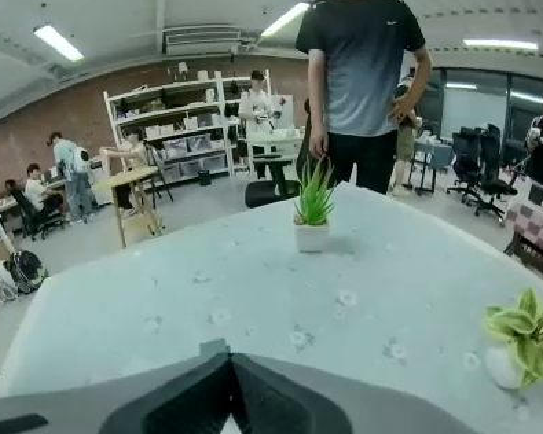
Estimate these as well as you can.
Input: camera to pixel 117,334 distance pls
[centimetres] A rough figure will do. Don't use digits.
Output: seventeen centimetres
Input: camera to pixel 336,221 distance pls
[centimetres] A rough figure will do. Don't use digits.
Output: forty-one centimetres
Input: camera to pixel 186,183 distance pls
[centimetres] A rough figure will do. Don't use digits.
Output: three hundred eighty-nine centimetres
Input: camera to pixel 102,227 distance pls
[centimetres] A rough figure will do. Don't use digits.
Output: two hundred thirty-two centimetres
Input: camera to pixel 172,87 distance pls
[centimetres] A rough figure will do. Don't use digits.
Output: three hundred twenty-two centimetres
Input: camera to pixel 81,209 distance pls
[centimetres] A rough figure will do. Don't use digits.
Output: two hundred sixty-one centimetres
